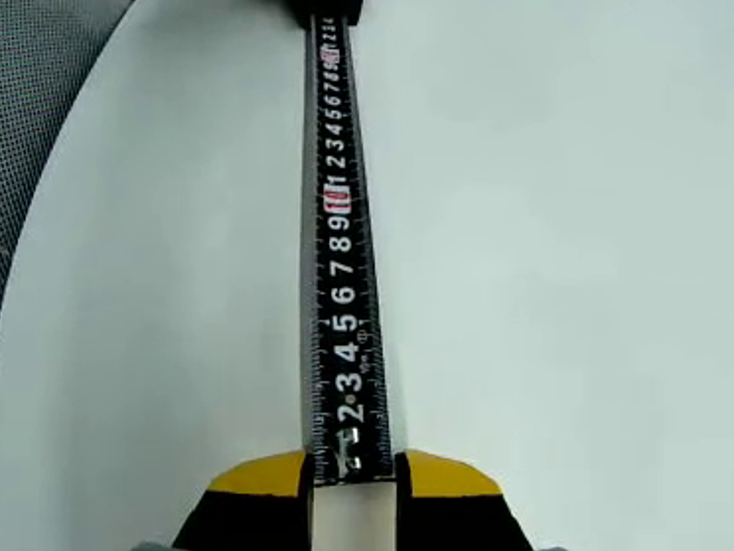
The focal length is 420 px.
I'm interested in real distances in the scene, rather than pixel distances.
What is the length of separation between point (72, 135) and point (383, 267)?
7.62 inches

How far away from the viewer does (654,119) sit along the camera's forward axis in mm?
204

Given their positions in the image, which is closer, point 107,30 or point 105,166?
point 105,166

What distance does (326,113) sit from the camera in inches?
7.20

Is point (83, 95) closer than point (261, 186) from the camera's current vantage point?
No

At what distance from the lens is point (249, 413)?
0.135 meters

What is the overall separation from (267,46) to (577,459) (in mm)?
260

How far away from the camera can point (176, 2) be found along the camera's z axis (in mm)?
247

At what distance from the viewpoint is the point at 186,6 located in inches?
9.56

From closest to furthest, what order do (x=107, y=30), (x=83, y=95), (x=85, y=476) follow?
(x=85, y=476)
(x=83, y=95)
(x=107, y=30)

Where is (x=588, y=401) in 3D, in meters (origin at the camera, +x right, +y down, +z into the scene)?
(0.084, 0.049, 0.138)

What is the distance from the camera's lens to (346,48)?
207 millimetres

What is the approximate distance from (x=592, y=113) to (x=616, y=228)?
0.078 meters

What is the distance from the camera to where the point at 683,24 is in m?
0.279

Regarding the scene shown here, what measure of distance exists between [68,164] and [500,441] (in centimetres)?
24.2

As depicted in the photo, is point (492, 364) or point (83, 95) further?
point (83, 95)

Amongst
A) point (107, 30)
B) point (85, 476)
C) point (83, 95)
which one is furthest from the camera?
point (107, 30)

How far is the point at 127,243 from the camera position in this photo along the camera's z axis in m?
0.159

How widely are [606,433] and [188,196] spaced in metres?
0.199

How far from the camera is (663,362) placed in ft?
0.473

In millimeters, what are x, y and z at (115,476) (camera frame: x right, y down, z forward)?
(-91, 76, 120)

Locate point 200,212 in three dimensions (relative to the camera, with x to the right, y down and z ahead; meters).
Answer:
(-0.071, -0.026, 0.167)

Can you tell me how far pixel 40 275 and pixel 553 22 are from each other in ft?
1.163
